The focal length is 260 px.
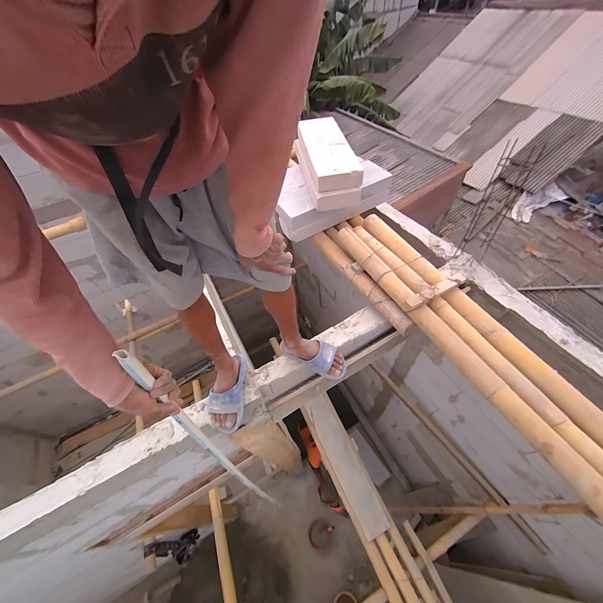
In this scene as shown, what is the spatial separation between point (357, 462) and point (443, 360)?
2.908ft

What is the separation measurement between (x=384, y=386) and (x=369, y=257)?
1814mm

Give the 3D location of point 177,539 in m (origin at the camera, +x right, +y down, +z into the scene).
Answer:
(-0.877, 1.688, 1.818)

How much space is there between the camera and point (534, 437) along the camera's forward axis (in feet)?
2.29

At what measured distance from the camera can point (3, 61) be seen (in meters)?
0.14

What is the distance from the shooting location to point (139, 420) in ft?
6.62

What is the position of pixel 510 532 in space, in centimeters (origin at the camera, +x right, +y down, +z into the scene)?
(135.2, 149.4, 166.3)

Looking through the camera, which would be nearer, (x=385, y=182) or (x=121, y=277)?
(x=121, y=277)

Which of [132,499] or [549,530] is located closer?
[132,499]

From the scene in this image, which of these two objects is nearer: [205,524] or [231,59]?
[231,59]

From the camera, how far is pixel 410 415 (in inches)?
85.01

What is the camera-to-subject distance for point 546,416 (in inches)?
28.82

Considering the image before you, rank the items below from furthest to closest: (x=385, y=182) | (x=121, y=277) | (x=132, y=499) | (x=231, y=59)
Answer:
(x=385, y=182), (x=132, y=499), (x=121, y=277), (x=231, y=59)

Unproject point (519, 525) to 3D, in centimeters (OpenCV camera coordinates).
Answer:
(134.8, 138.5, 158.6)

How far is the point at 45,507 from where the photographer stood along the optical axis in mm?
753

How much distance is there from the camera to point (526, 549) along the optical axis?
1.59m

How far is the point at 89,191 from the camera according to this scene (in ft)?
1.39

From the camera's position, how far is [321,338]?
1020 millimetres

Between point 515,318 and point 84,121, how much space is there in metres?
1.38

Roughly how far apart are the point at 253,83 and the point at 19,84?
0.16 meters

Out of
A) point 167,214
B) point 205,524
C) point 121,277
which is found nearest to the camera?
point 167,214

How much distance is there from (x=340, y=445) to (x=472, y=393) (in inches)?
35.54

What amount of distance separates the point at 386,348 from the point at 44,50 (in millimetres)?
1143
